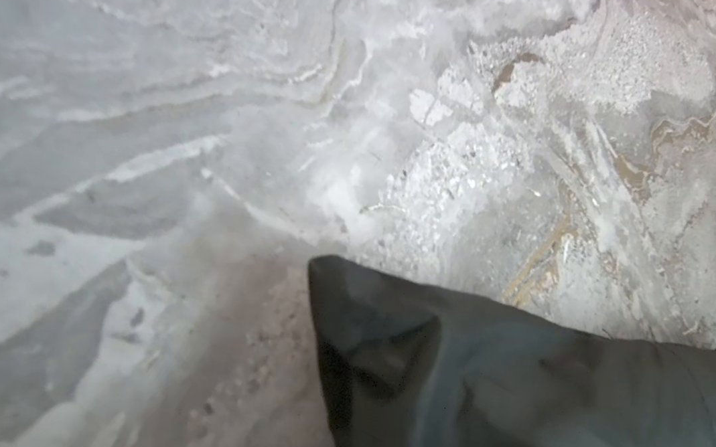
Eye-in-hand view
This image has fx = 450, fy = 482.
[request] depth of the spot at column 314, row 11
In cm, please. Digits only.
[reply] 13.7
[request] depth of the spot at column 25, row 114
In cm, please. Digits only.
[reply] 10.4
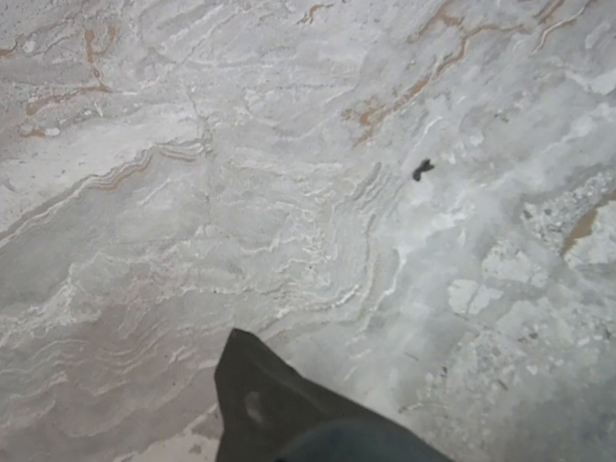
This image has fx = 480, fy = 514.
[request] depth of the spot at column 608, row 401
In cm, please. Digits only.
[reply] 16.2
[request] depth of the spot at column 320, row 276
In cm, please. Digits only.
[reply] 16.9
